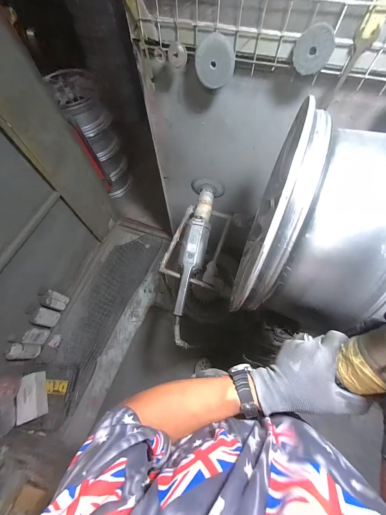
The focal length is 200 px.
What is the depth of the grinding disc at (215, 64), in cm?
54.8
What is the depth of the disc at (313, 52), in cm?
47.1
